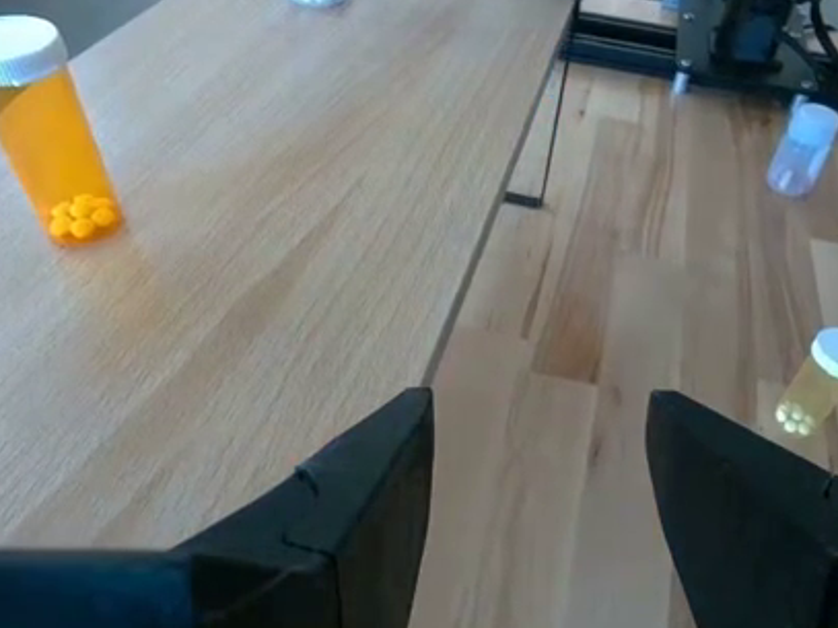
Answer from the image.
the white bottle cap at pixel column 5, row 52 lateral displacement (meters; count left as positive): 0.133
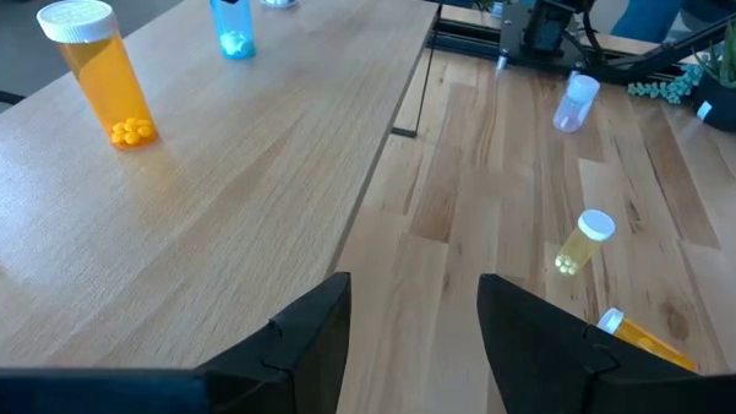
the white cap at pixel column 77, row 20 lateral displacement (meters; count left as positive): 0.132
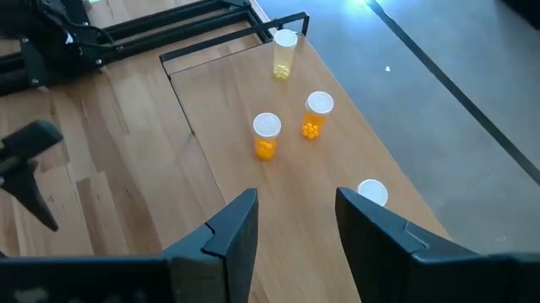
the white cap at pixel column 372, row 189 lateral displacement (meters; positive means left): -0.073
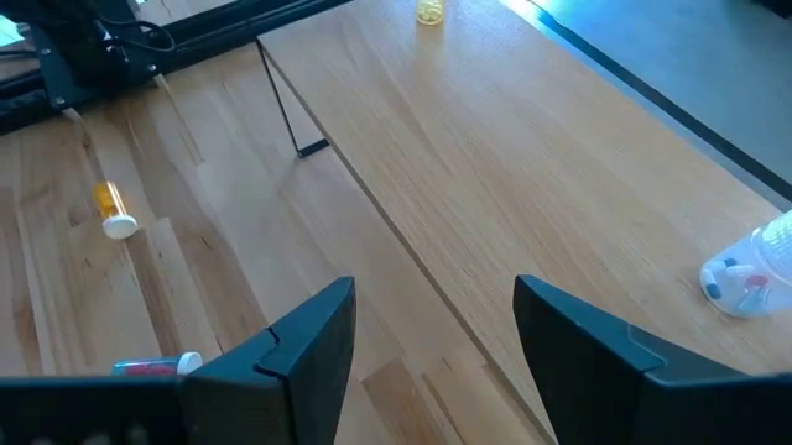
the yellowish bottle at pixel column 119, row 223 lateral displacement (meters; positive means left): 0.285
